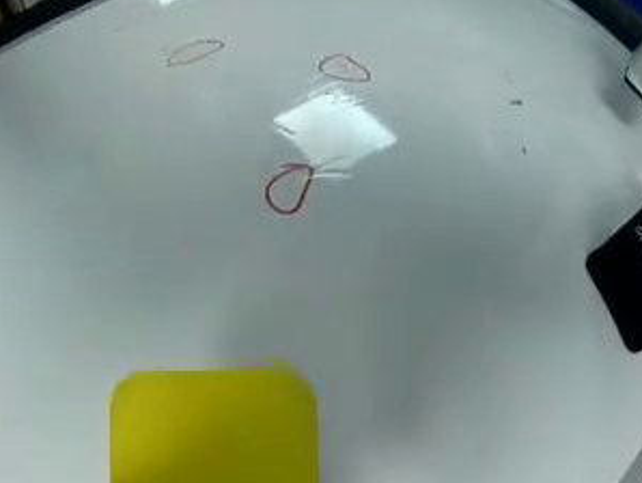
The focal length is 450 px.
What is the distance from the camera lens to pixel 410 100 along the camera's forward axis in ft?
1.060

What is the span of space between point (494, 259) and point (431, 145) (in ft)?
0.289

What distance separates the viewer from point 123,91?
0.997 feet

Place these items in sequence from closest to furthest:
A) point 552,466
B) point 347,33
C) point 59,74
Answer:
point 552,466 → point 59,74 → point 347,33

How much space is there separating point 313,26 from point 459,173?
179mm

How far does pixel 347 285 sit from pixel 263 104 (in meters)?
0.143

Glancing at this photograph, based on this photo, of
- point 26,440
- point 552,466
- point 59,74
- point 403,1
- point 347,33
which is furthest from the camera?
point 403,1

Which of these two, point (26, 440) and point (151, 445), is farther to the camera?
point (26, 440)

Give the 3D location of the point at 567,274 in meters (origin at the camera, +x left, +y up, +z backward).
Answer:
(-0.162, -0.013, -0.266)

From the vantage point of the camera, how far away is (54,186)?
25.6 cm

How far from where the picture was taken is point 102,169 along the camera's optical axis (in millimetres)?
265

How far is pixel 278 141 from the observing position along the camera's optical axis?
0.287m

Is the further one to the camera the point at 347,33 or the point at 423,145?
the point at 347,33

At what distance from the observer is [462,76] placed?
350 mm

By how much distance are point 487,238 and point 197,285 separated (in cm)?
17.5

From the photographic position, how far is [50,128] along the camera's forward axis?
28.2 centimetres

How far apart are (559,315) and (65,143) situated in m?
0.338

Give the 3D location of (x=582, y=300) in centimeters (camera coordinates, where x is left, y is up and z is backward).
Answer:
(-17.2, -2.7, -25.8)

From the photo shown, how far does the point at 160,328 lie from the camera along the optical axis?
0.216 meters

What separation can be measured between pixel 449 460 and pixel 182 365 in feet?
0.467

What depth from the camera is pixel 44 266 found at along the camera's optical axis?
22.7 centimetres

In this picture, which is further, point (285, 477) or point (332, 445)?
point (332, 445)

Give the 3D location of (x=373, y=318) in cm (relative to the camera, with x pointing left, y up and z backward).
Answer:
(-2.8, -3.9, -23.3)
